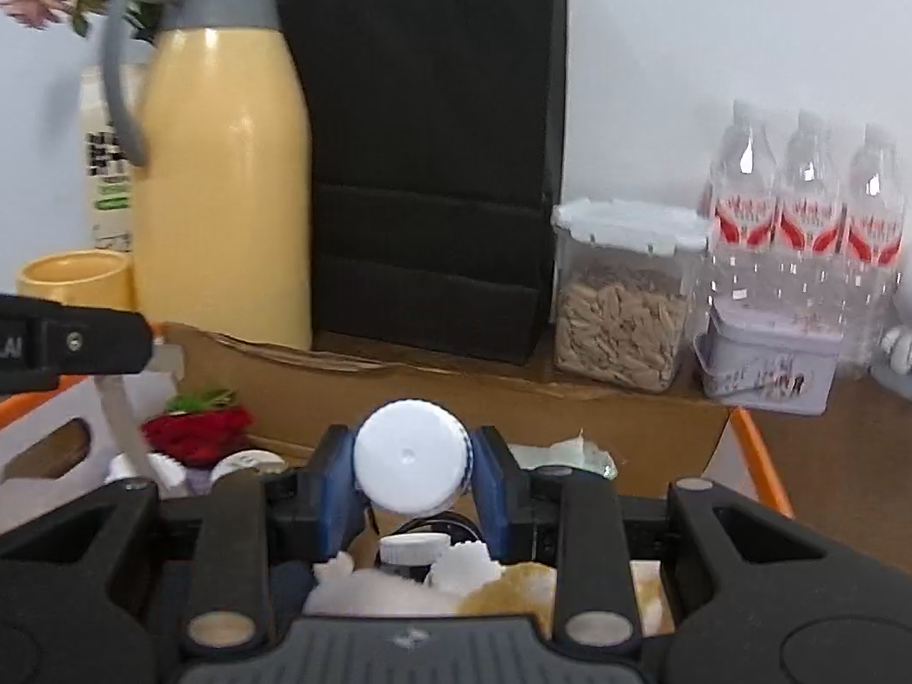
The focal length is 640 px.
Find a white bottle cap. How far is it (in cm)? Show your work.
Location: (409, 447)
Endpoints: (411, 399), (411, 515)
Size in the image = 515 - 399 = 116 px
Physical size ≈ 2.5 cm
Distance = focal length × physical size / size in the image = 640 × 2.5 / 116 = 13.8 cm
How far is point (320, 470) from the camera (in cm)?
11.0
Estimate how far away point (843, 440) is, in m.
0.39
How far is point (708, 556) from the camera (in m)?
0.07
